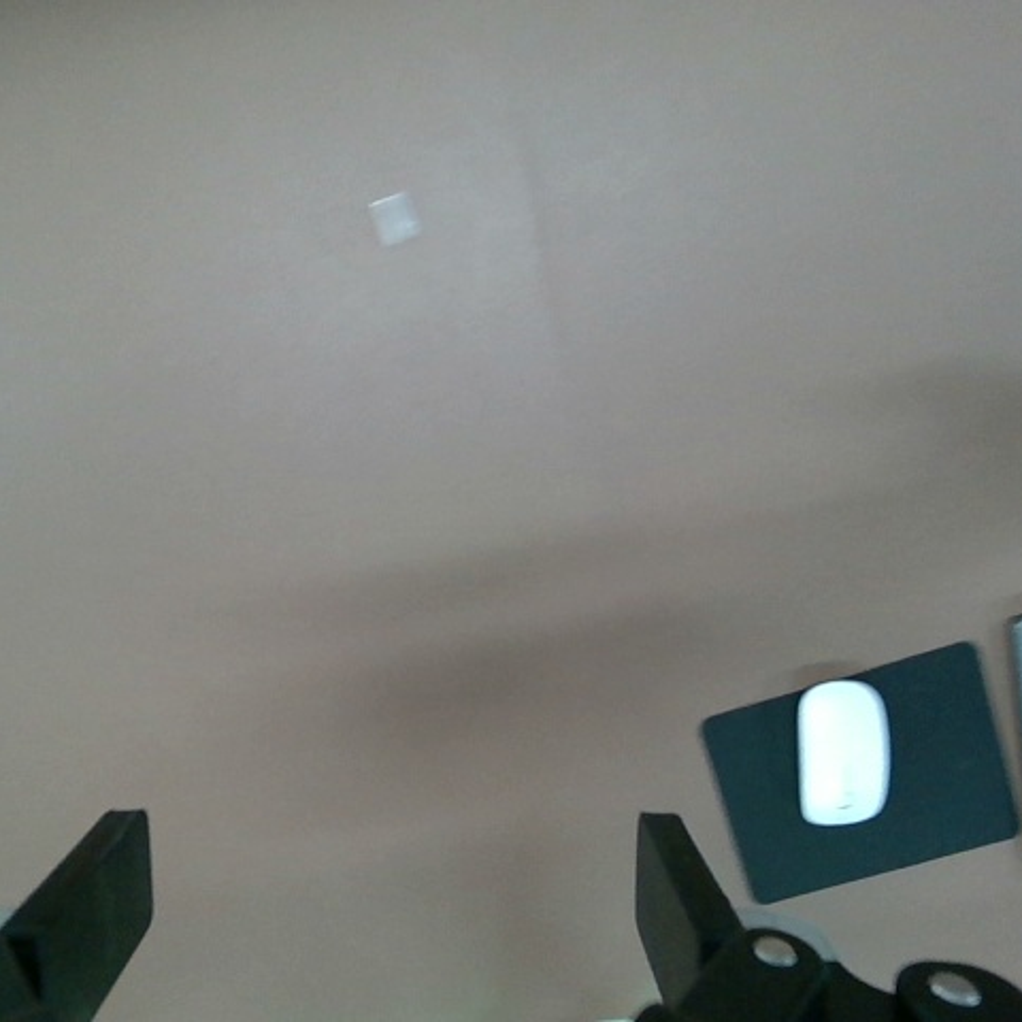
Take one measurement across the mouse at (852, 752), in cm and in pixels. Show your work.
Physical size: about 6.3 cm
Opposite edges: (799, 752), (888, 752)
Size in pixels = 888 - 799 = 89 px
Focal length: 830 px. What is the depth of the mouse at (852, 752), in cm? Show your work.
Distance = focal length * physical size / size in pixels = 830 * 6.3 / 89 = 58.8 cm
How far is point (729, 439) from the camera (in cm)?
56.8
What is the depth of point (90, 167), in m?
0.557
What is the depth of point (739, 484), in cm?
57.4
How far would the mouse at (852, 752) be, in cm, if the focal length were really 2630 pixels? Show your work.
Distance = focal length * physical size / size in pixels = 2630 * 6.3 / 89 = 186.2 cm
